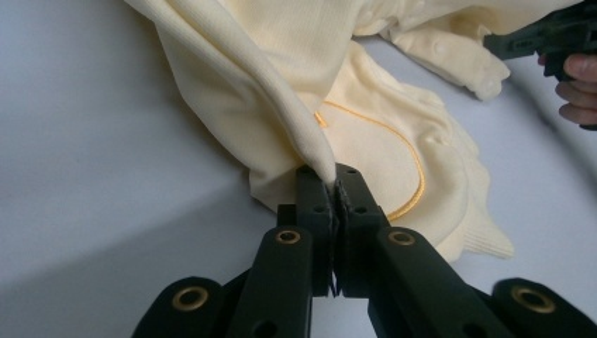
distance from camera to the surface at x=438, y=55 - 23.2 cm
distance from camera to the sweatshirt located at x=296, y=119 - 9.0 cm
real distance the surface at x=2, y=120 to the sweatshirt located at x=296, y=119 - 8.3 cm
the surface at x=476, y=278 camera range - 16.7 cm
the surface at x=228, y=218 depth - 10.9 cm
